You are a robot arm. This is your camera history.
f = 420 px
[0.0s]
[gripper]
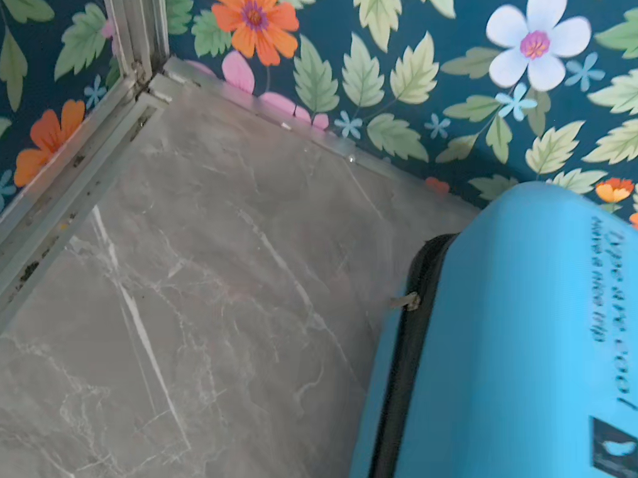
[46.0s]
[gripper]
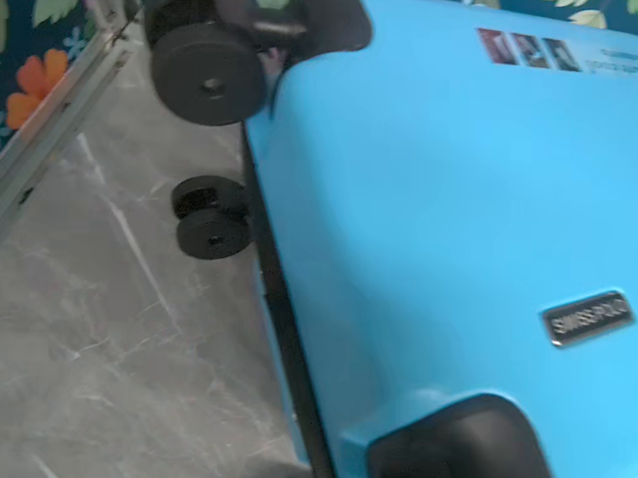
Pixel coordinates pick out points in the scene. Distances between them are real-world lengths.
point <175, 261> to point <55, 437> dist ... 15 centimeters
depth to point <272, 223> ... 25 centimeters
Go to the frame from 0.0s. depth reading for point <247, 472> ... 32 centimeters
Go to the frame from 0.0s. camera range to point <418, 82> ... 43 centimeters
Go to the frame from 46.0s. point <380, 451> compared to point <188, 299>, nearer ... point <380, 451>
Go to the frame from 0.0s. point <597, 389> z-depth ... 16 centimeters
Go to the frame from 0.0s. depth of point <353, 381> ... 37 centimeters
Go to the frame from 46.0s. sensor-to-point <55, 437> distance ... 33 centimeters
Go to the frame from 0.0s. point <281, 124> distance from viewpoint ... 50 centimeters
